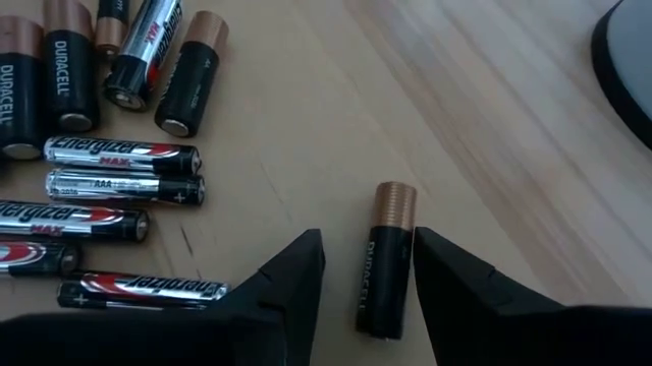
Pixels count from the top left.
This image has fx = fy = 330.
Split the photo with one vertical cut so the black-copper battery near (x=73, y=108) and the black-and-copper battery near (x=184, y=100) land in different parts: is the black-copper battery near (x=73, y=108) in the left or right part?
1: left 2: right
1: left
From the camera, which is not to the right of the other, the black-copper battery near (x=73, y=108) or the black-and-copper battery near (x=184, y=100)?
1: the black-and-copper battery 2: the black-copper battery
2: the black-copper battery
